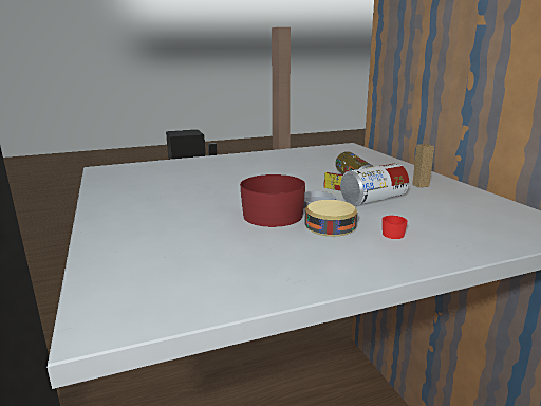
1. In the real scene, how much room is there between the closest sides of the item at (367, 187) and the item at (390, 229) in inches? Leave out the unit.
4
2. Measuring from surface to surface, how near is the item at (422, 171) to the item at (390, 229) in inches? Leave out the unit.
10
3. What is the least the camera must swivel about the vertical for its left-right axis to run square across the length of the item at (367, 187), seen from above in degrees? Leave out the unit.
62
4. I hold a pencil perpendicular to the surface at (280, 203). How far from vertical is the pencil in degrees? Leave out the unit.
87
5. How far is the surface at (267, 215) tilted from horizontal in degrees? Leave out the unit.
86
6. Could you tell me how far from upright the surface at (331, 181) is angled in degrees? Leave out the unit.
0
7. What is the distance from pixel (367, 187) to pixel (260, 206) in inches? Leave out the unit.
8
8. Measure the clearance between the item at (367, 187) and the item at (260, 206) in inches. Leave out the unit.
4
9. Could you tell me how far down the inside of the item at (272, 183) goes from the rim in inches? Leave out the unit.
2
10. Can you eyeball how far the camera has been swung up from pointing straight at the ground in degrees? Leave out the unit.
70
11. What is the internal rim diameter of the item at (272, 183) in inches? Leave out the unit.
4
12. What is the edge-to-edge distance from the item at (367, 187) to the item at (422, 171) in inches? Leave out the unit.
3
